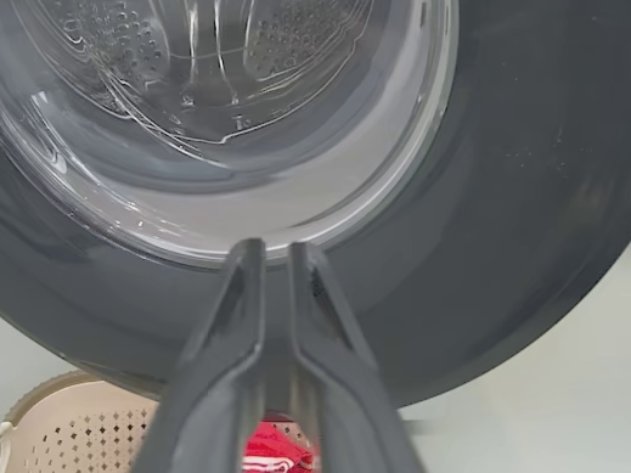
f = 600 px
Is it point (289,147) or point (483,322) that's closer to the camera? Tell me briefly.
I'd say point (483,322).

Roughly how far is point (559,161) from point (0,383) in the actual scene? Give it in cm. Tell me briefly.
That's roughly 50.2 centimeters.

How far from the camera would you say point (0,383) is? Give it in cm. Tell me briefly.
That's 52.7 centimeters.

Point (483,196) — depth? Give it in cm. Tell me briefly.
Looks like 26.8 centimeters.

